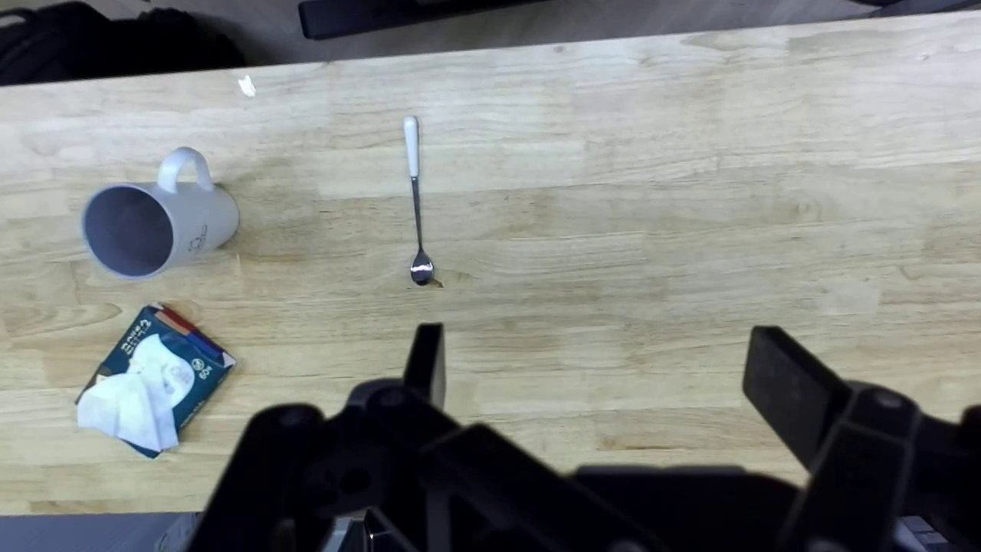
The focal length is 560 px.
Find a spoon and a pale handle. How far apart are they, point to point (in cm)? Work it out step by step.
Spoon: pixel (420, 271), depth ~ 60.5 cm
Pale handle: pixel (410, 125), depth ~ 57.3 cm
Offset across the image ~ 14.8 cm
Depth offset = 60.5 - 57.3 = 3.2 cm
Straight-line distance = sqrt(offset across the image**2 + depth offset**2) = sqrt(14.8**2 + 3.2**2) = 15.1 cm
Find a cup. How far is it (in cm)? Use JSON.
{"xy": [155, 223], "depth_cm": 56.7}
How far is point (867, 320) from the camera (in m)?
0.599
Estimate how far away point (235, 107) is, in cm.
58.3
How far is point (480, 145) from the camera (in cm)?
57.8
